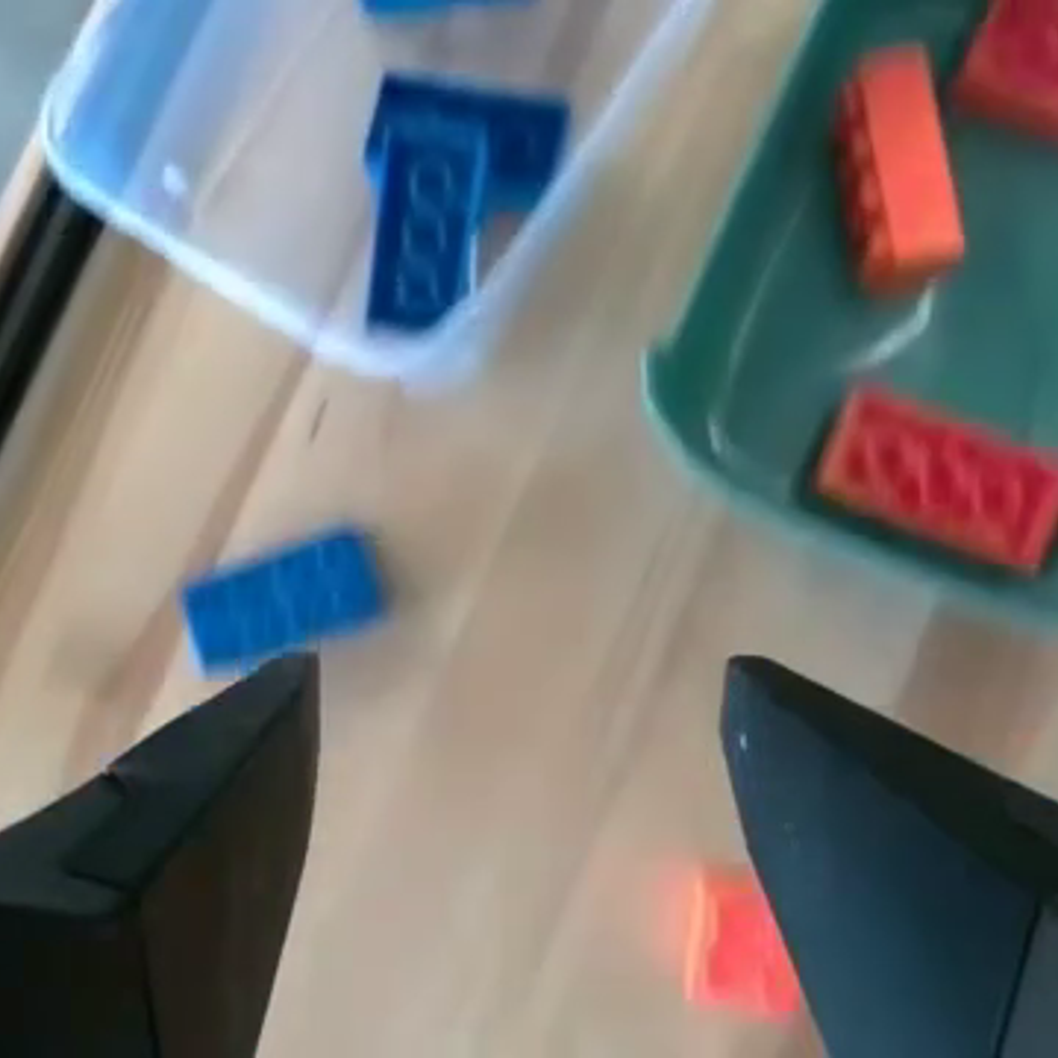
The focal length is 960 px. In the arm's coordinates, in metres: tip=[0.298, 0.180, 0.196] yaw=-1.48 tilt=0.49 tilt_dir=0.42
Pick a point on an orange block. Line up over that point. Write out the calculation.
Orange block: at (894, 160)
Where the gripper would land: (598, 667)
Gap right in the picture ≈ 0.092 m
Gap up in the picture ≈ 0.148 m
Picture right, in the arm's axes = (cos(yaw), sin(yaw)) = (cos(-1.48), sin(-1.48)) = (0.091, -0.996)
Picture up, in the arm's axes = (-sin(yaw), cos(yaw)) = (0.996, 0.091)
Move = gap right × picture right + gap up × picture up = 0.092 × (0.091, -0.996) + 0.148 × (0.996, 0.091) = (0.156, -0.078) m
New position = tip + move = (0.298, 0.180) + (0.156, -0.078) = (0.454, 0.102) m
Length of the move = √(0.156² + (-0.078)²) = 0.174 m
Lined up before moving (within 0.02 m)? 0.174 ≥ 0.02, so no
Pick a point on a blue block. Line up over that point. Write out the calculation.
Blue block: at (292, 598)
Where the gripper would land: (598, 667)
Gap right in the picture ≈ -0.098 m
Gap up in the picture ≈ 0.023 m
Picture right, in the arm's axes = (cos(yaw), sin(yaw)) = (cos(-1.48), sin(-1.48)) = (0.091, -0.996)
Picture up, in the arm's axes = (-sin(yaw), cos(yaw)) = (0.996, 0.091)
Move = gap right × picture right + gap up × picture up = -0.098 × (0.091, -0.996) + 0.023 × (0.996, 0.091) = (0.014, 0.100) m
New position = tip + move = (0.298, 0.180) + (0.014, 0.100) = (0.312, 0.280) m
Length of the move = √(0.014² + 0.100²) = 0.101 m
Lined up before moving (within 0.02 m)? 0.101 ≥ 0.02, so no
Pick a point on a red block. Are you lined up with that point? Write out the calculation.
Red block: at (745, 980)
Where the gripper would land: (598, 667)
Gap right in the picture ≈ 0.043 m
Gap up in the picture ≈ -0.093 m
Picture right, in the arm's axes = (cos(yaw), sin(yaw)) = (cos(-1.48), sin(-1.48)) = (0.091, -0.996)
Picture up, in the arm's axes = (-sin(yaw), cos(yaw)) = (0.996, 0.091)
Move = gap right × picture right + gap up × picture up = 0.043 × (0.091, -0.996) + (-0.093) × (0.996, 0.091) = (-0.089, -0.051) m
New position = tip + move = (0.298, 0.180) + (-0.089, -0.051) = (0.209, 0.129) m
Length of the move = √((-0.089)² + (-0.051)²) = 0.103 m
Lined up (within 0.02 m)? 0.103 ≥ 0.02, so no
